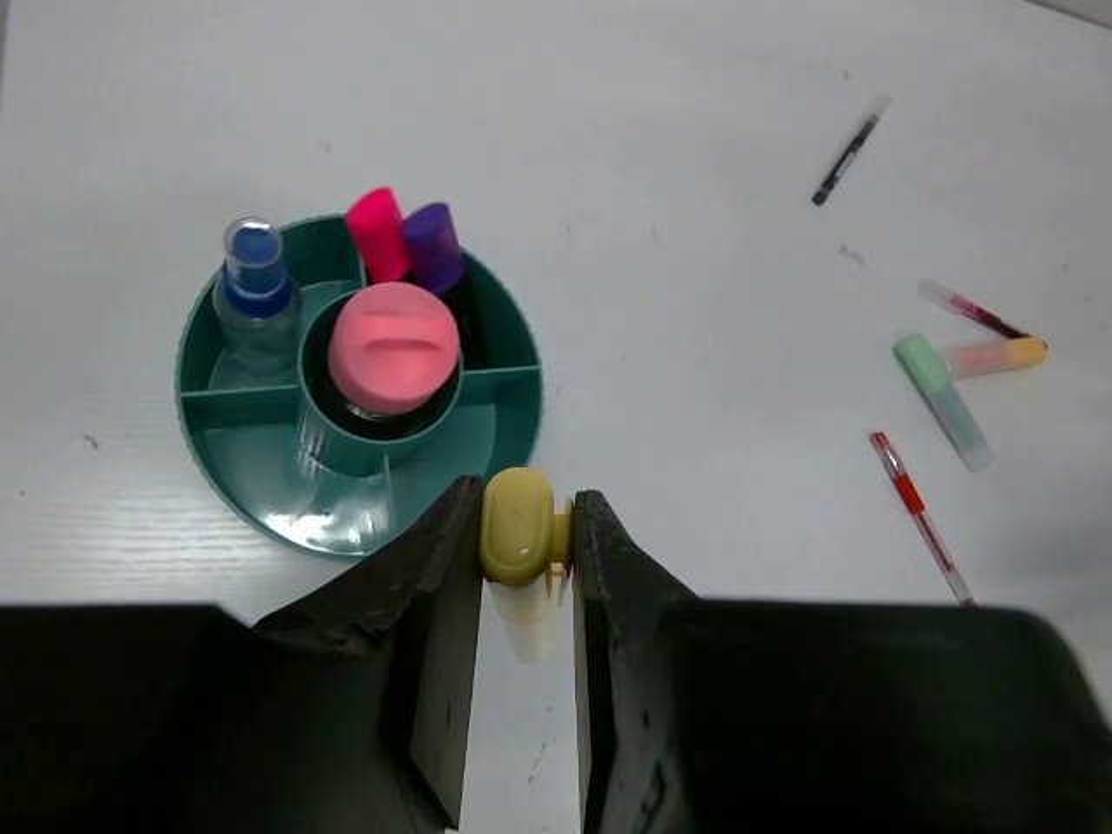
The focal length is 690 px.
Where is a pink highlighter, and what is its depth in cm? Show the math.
Pixel: (377, 235)
Edge pixels: (357, 247), (400, 229)
Size in pixels = sqrt((400 - 357)**2 + (247 - 229)**2) = 47 px
Real size ~ 1.9 cm
Depth = focal length * real size / size in pixels = 690 * 1.9 / 47 = 27.9 cm
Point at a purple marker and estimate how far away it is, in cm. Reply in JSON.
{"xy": [433, 244], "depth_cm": 28.0}
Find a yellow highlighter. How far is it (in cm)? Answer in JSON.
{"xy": [518, 518], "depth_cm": 13.2}
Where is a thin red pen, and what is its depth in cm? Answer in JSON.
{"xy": [970, 310], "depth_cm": 56.1}
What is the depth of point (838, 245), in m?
0.524
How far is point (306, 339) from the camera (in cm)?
24.8
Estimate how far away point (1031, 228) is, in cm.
61.9
